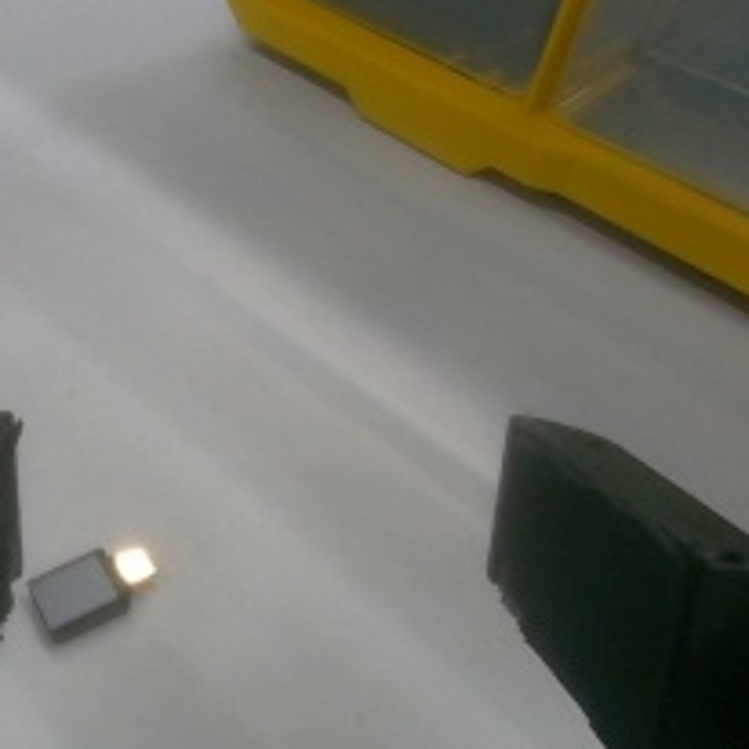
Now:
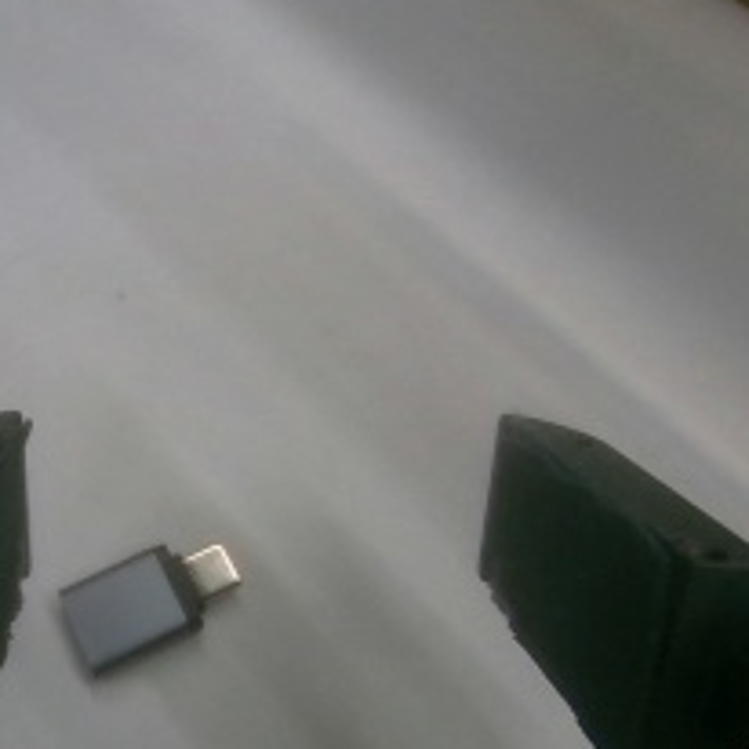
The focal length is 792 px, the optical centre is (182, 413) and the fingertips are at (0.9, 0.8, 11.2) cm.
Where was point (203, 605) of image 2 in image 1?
[129, 589]
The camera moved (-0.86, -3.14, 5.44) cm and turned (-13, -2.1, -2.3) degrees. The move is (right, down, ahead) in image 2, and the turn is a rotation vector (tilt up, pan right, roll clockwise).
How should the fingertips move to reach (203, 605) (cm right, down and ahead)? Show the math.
Same point in image 1: (129, 589)
Lens distortion: small
Without the rotation = (129, 589) rotated by (13, 2.1, 2.3) degrees = (156, 405)
Parallax in y = 405 − 605 = -200 px
Pixels from centre = 405 − 413 = -8 px
Depth = (focal length × move down − pixels from centre × move ahead) ÷ parallax = (792 × (-3.14) − (-8) × 5.44) ÷ (-200) = (-2486.88 − (-43.52)) ÷ (-200) = -2443.36 ÷ (-200) = 12.2 cm
Right of the camera = (x − centre x) × depth ÷ focal length = (203 − 182) × 12.2 ÷ 792 = 0.3 cm
Down from the camera = (y − centre y) × depth ÷ focal length = (605 − 413) × 12.2 ÷ 792 = 3.0 cm
From the fingertips = (right, down, depth) − fingertips = (0.3, 3.0, 12.2) − (0.9, 0.8, 11.2) = (-0.6, 2.2, 1.0) cm
Between the fingers? no
